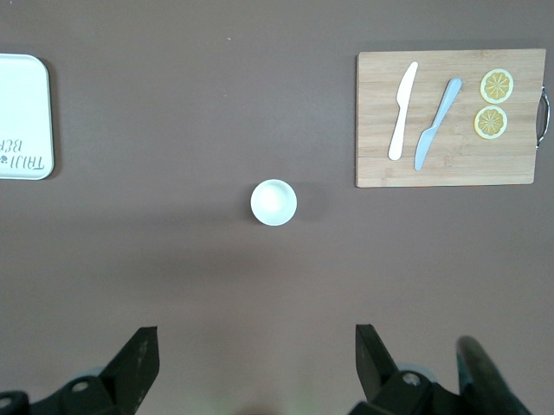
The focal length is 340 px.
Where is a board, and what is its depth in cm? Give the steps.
Position in the image: (450, 118)
Edge pixels: (355, 120), (536, 116)
Size in pixels = √((536 − 355)² + (120 − 116)²) = 181 px
Actual size ≈ 33.4 cm
Distance from the camera = focal length × actual size / size in pixels = 340 × 33.4 / 181 = 62.7 cm
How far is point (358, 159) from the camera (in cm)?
61.5
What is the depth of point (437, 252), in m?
0.653
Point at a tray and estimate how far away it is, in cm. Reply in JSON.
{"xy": [23, 117], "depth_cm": 60.4}
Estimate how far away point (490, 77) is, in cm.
59.9
